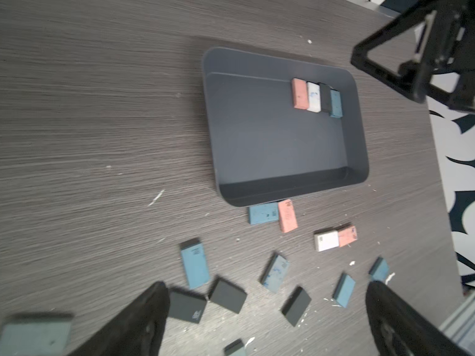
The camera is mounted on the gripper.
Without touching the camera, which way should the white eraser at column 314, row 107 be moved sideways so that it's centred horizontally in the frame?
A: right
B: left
B
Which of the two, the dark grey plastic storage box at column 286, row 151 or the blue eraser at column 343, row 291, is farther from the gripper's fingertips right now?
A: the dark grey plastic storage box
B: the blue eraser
B
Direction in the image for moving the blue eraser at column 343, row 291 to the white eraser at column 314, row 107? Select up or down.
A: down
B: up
B
